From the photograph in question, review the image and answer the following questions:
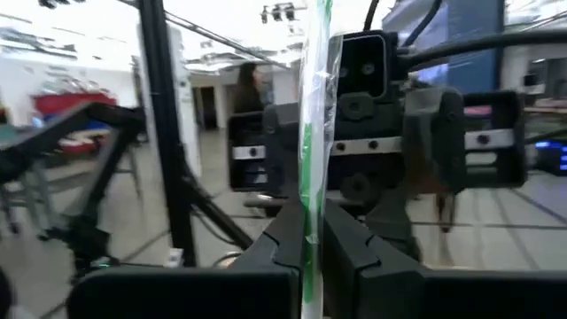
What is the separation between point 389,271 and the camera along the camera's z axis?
5.7 cm

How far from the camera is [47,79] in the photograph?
3.64 metres

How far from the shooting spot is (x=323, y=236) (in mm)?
84

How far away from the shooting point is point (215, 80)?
478.0cm

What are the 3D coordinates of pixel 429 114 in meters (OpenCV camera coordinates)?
(0.077, -0.024, 0.152)

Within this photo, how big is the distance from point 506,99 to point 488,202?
140.61 inches

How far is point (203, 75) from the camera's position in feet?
15.56

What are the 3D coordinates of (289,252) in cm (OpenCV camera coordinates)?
(0.1, 2.1, 6.5)

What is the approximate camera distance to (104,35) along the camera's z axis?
13.242ft

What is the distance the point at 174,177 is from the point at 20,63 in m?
4.40

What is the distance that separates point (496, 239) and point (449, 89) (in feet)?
9.06

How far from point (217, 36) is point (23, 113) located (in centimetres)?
271.8

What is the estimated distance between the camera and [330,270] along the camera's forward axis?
79 mm

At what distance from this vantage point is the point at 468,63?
0.67 m

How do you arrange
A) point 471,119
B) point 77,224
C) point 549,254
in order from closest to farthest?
point 471,119 → point 77,224 → point 549,254

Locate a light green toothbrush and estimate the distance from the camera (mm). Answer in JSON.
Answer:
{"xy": [312, 105], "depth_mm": 94}

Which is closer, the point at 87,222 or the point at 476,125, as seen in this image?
the point at 476,125

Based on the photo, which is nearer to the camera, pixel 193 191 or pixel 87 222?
pixel 193 191
